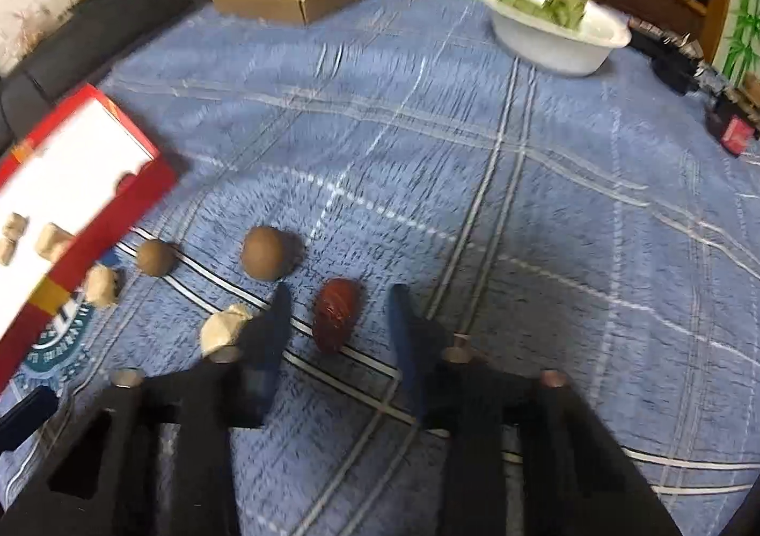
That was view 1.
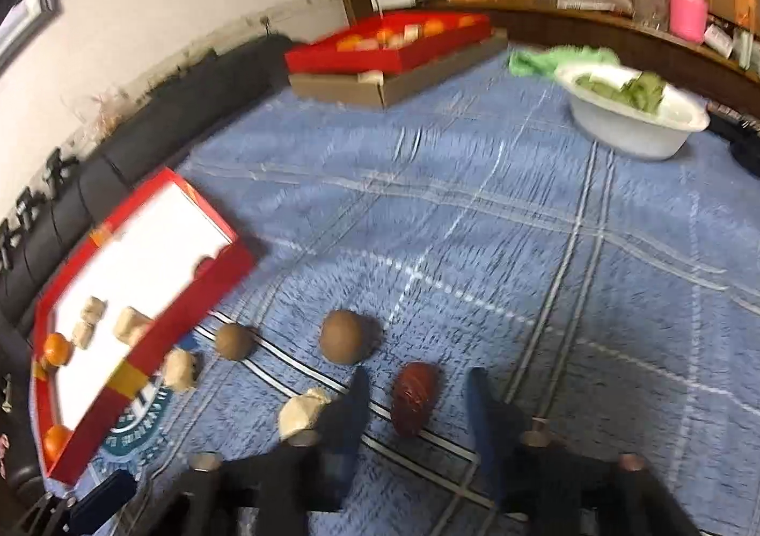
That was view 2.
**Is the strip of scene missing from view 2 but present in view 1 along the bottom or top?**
bottom

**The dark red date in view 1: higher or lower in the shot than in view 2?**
higher

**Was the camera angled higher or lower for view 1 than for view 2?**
lower

